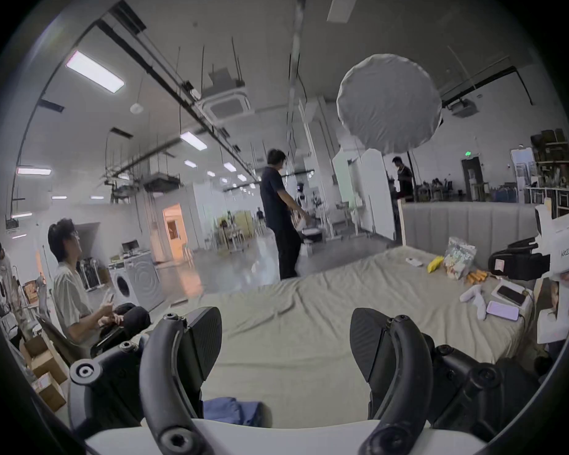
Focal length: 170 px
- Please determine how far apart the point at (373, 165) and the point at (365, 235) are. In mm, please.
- 1727 mm
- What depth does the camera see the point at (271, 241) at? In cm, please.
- 603.1 cm
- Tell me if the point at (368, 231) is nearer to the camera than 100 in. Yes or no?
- no
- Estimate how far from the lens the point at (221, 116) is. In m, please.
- 3.135 m
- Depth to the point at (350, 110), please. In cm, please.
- 111.7 cm
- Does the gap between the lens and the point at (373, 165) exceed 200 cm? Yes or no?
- yes
